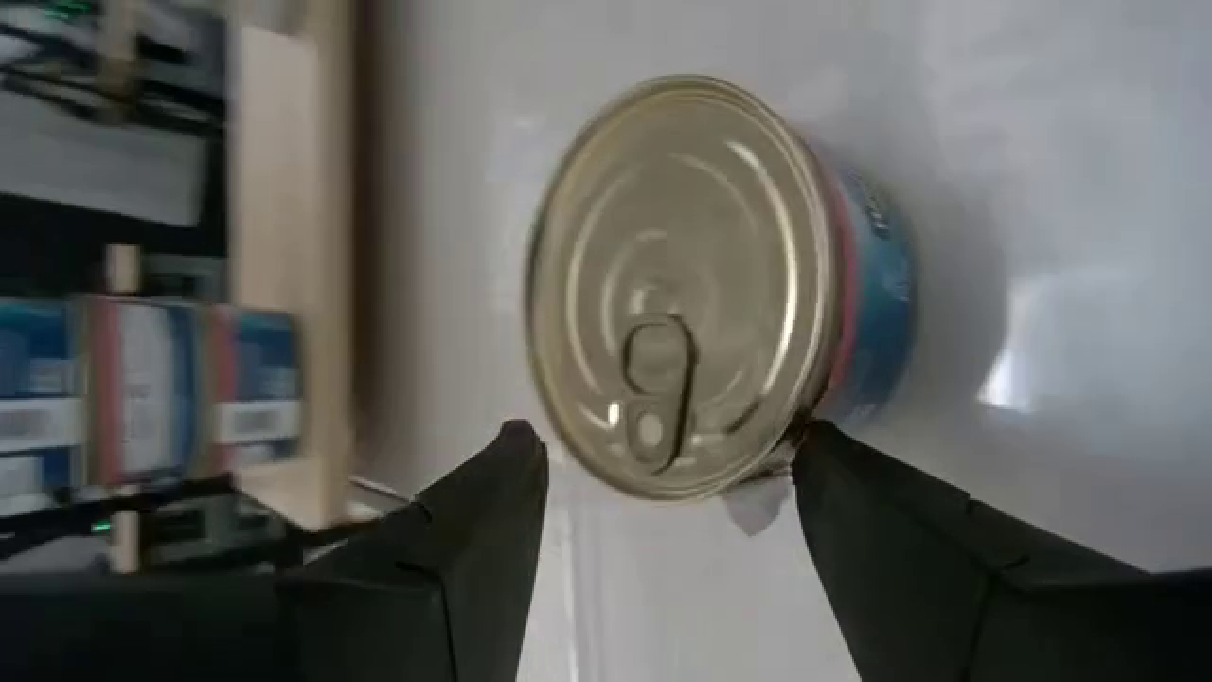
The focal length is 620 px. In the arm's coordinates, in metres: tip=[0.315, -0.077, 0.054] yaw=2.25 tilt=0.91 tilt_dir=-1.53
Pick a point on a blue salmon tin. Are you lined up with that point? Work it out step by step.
Blue salmon tin: at (40, 381)
Going straight down, the gripper lands at: (705, 453)
Error right in the picture ≈ -0.258 m
Error up in the picture ≈ 0.024 m
Picture right, in the arm's axes = (cos(yaw), sin(yaw)) = (cos(2.25), sin(2.25)) = (-0.628, 0.778)
Picture up, in the arm's axes = (-sin(yaw), cos(yaw)) = (-0.778, -0.628)
Move = error right · picture right + error up · picture up = -0.258 · (-0.628, 0.778) + 0.024 · (-0.778, -0.628) = (0.143, -0.216) m
Goal = tip + move = (0.315, -0.077) + (0.143, -0.216) = (0.458, -0.293) m
Distance to move = √(0.143² + (-0.216)²) = 0.259 m
Lined up (within 0.02 m)? 0.259 ≥ 0.02, so no
